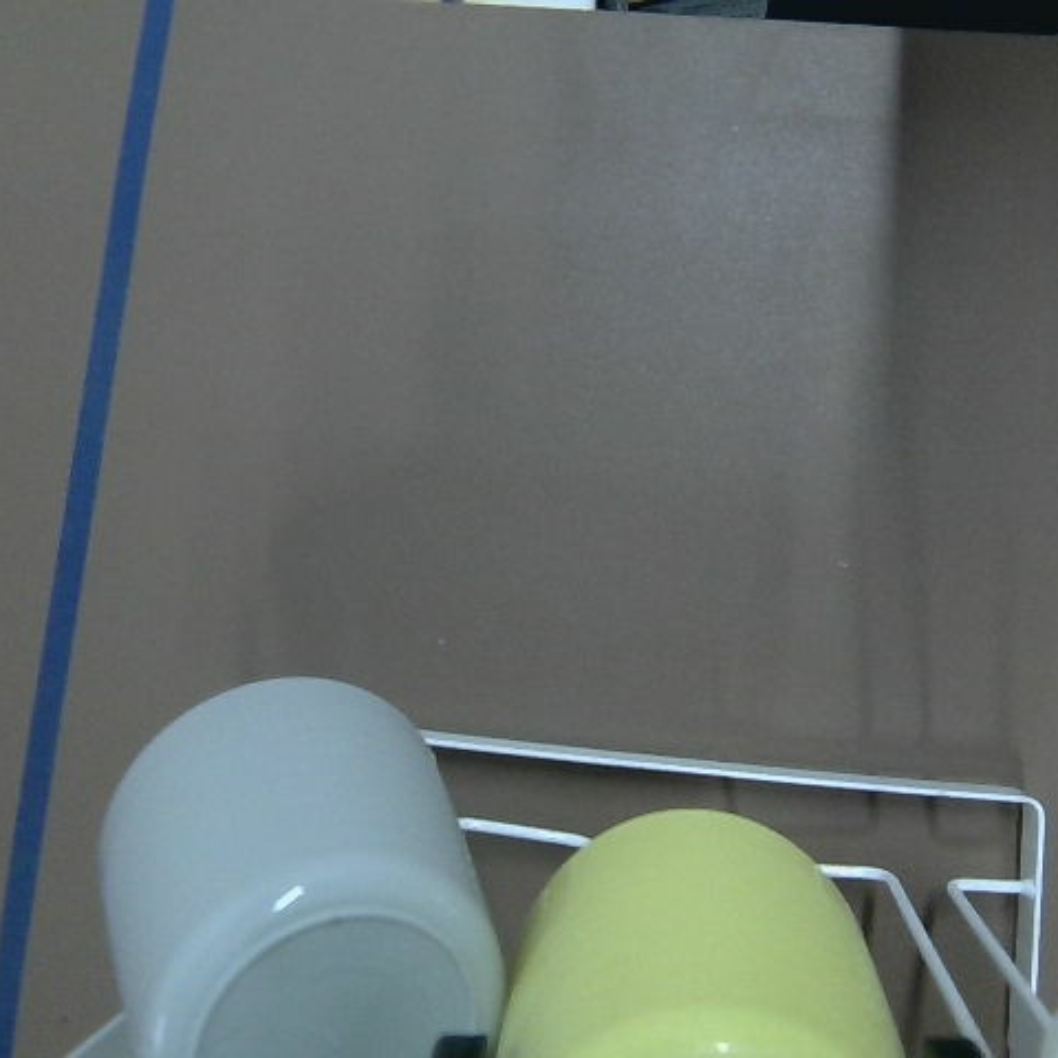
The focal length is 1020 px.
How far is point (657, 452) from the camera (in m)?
0.32
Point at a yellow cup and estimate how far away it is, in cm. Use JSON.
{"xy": [691, 937], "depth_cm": 15.6}
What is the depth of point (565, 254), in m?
0.33
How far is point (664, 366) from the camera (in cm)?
32.7
